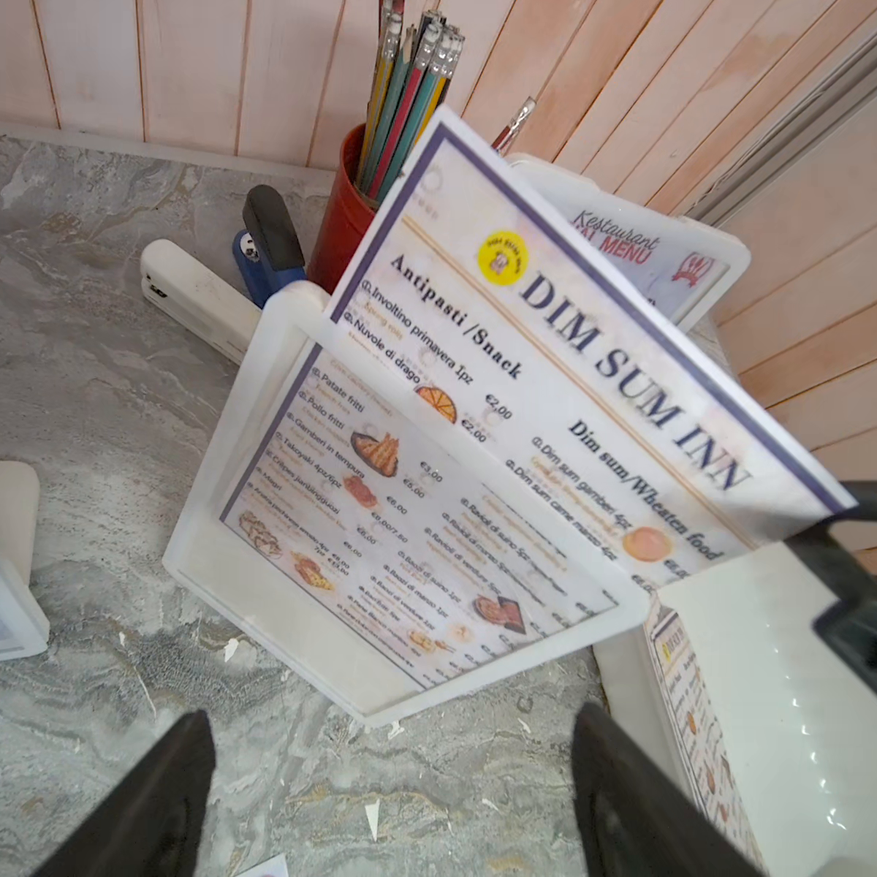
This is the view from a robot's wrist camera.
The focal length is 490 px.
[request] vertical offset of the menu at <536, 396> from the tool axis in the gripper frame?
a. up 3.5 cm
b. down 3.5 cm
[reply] a
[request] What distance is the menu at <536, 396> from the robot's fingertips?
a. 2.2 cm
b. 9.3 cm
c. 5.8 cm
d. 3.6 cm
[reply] b
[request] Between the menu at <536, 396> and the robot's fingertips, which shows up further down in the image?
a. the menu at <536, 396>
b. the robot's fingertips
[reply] b
